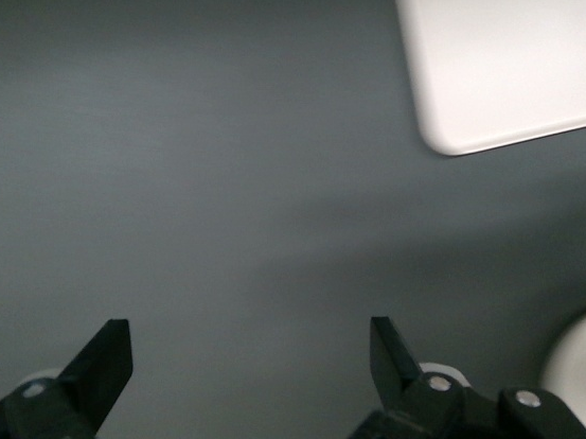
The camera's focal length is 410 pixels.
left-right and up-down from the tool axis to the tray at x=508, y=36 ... 24.1 centimetres right / 19.3 centimetres up.
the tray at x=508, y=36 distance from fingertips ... 40.5 centimetres.
